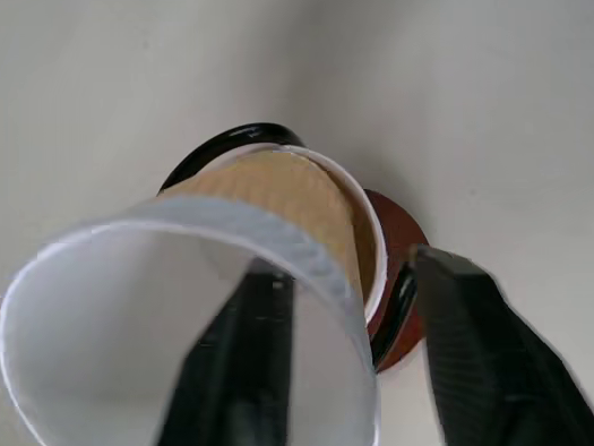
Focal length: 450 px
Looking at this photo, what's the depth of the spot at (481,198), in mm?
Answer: 230 millimeters.
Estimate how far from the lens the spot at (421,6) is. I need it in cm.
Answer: 25.4 centimeters.
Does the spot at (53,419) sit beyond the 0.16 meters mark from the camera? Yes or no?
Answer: No.
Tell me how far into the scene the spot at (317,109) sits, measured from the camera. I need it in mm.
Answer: 257 millimeters.
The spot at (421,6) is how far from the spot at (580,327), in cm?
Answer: 19.3 centimeters.
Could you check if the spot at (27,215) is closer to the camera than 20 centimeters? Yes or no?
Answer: No.
